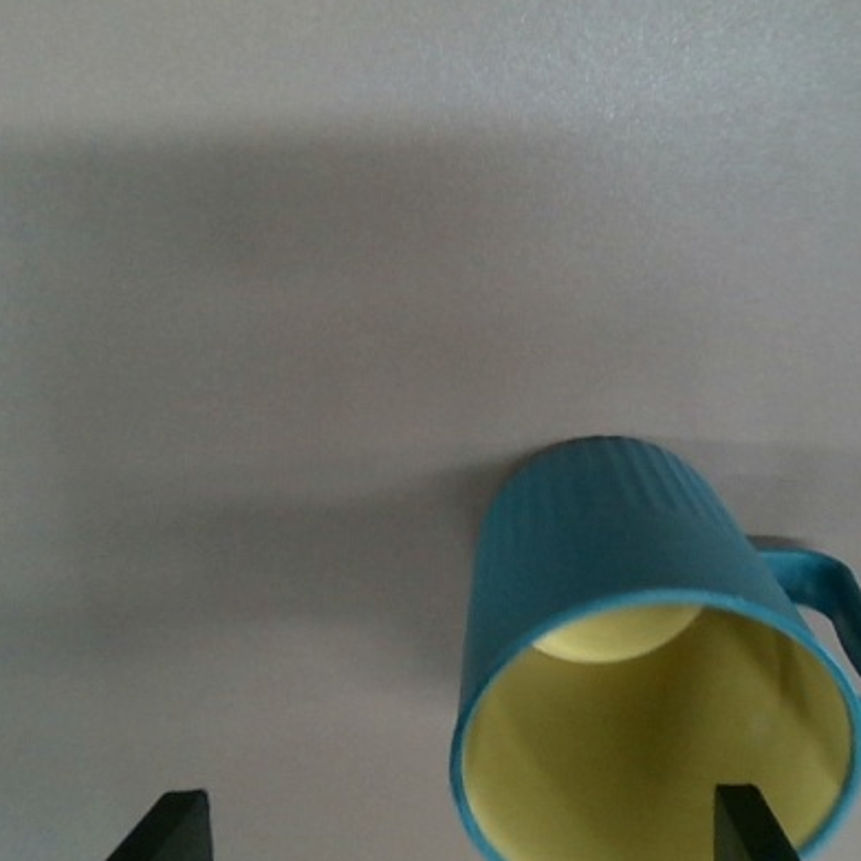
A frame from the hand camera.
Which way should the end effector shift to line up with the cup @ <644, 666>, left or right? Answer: right
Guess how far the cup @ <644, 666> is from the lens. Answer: 9.9 inches
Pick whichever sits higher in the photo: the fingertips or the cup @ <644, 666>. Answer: the cup @ <644, 666>
